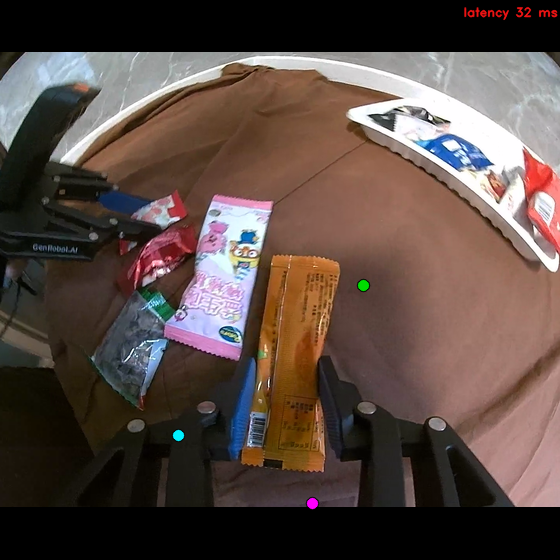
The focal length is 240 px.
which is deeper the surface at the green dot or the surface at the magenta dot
surface at the green dot
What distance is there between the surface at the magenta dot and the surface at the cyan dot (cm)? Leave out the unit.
9.2
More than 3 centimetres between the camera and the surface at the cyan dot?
Yes.
